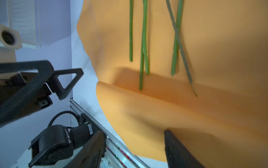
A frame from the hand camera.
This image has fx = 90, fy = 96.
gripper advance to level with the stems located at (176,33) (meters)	0.078
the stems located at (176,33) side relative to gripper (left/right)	right
